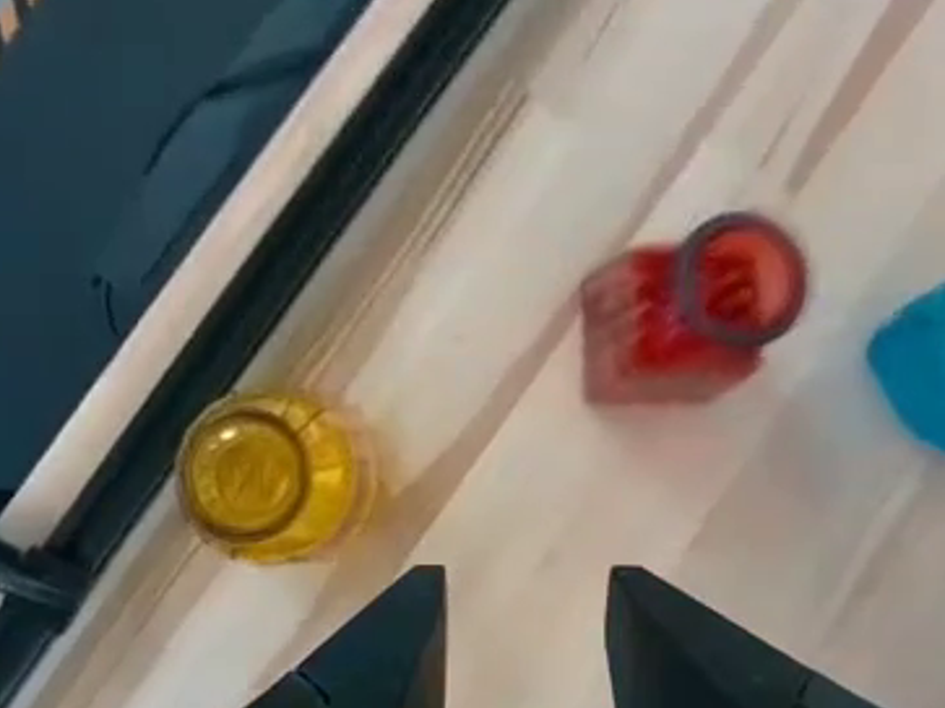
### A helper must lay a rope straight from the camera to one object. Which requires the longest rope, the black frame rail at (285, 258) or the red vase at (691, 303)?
the black frame rail

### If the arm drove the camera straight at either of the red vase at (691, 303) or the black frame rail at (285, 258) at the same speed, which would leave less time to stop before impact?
the red vase

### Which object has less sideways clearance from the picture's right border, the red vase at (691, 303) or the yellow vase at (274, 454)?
the red vase

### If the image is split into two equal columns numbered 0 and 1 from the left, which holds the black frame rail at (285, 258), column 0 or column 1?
column 0

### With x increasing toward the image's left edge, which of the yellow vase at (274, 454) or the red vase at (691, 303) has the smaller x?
the red vase

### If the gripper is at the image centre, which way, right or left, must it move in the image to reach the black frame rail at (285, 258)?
left

